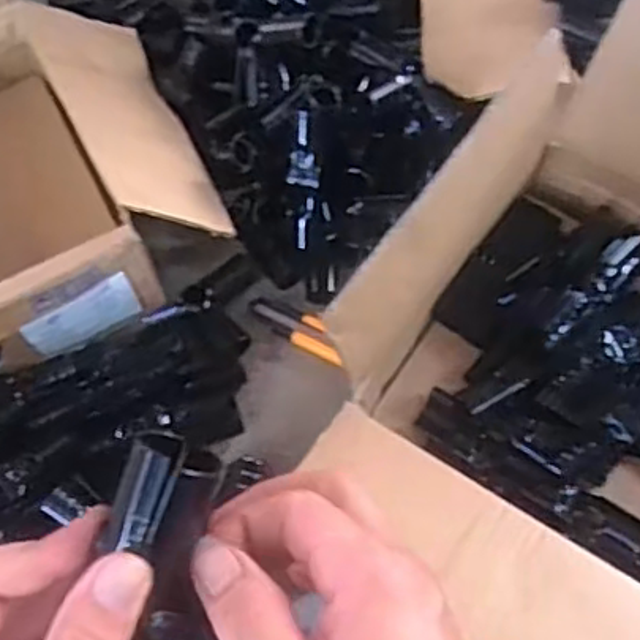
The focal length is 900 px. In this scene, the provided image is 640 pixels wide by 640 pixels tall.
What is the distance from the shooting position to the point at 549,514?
2.367 feet

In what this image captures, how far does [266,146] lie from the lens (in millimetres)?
887

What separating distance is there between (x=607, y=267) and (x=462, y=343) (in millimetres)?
138

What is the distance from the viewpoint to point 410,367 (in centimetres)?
79.2

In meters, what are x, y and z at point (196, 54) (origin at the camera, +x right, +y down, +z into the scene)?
(-0.126, -0.269, 0.952)

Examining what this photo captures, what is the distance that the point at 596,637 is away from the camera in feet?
2.004

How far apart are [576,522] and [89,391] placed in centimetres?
42.5

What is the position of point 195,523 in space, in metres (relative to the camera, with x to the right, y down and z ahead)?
(-0.043, 0.071, 0.307)

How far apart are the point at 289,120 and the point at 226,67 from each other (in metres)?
0.121

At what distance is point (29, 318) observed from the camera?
2.446 ft

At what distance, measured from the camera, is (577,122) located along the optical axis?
76.2cm

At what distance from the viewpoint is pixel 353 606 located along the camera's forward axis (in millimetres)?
271

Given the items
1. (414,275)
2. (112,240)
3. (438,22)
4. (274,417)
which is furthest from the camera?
(438,22)

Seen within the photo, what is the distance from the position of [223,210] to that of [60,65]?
0.751ft

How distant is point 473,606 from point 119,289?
1.350ft

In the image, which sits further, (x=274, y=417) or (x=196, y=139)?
(x=196, y=139)

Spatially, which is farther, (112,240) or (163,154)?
(163,154)

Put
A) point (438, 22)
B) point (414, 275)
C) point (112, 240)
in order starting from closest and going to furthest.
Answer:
point (414, 275) < point (112, 240) < point (438, 22)

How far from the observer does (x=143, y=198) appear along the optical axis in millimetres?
797

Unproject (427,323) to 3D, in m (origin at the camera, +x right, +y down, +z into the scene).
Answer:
(0.095, 0.004, 0.802)

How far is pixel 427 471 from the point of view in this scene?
2.211 ft

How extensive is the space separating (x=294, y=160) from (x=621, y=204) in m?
0.295

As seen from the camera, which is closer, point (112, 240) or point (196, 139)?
point (112, 240)
